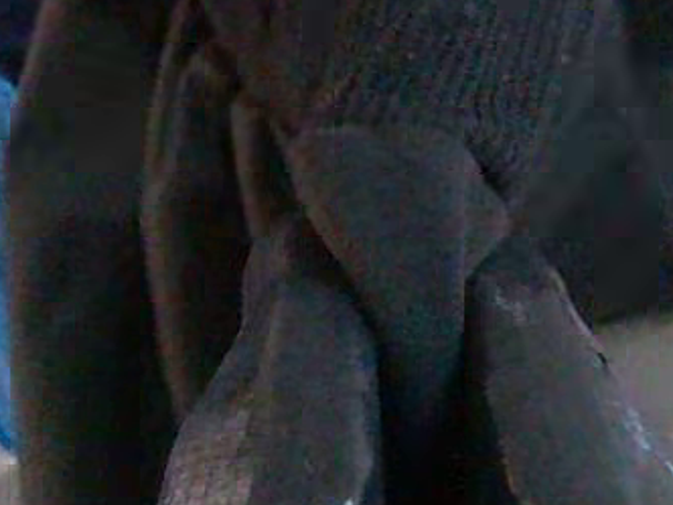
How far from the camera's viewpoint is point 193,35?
11.8 centimetres

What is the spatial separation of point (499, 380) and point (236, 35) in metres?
0.053

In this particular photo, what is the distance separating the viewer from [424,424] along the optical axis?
2.71 inches

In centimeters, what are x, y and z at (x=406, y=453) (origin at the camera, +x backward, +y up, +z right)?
(-6.9, -1.7, 0.6)

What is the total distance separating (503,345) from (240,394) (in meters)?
0.021

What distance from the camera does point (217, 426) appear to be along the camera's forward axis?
0.064m

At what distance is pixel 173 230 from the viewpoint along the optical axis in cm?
11.8

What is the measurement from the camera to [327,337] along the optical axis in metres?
0.066

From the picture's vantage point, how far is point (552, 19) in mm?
80

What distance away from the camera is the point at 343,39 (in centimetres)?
7.9

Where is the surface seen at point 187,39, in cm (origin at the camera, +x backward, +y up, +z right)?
(-11.9, 3.1, -2.2)

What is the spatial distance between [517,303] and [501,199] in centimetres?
1.3

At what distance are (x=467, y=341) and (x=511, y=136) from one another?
0.071 ft

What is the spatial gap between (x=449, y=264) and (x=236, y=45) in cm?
4.1

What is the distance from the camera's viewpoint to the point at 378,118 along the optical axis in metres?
0.075

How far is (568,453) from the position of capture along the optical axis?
59mm

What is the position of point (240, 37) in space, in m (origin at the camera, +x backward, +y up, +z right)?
(-0.094, 0.025, -0.011)

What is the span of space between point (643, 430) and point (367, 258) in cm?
2.6
